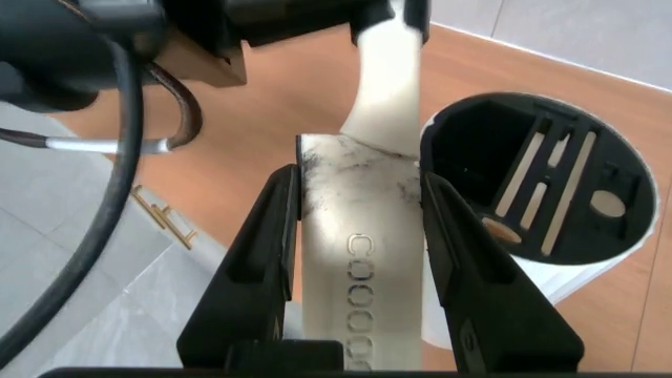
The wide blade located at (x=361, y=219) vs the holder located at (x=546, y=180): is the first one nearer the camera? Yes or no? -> Yes.
